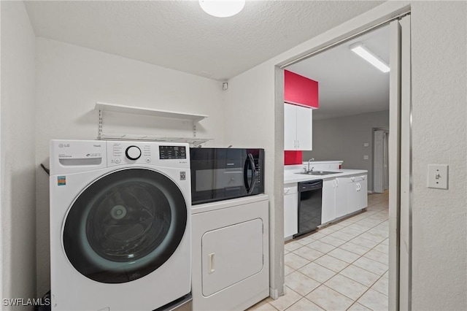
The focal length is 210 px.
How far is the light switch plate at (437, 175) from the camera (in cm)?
103.0
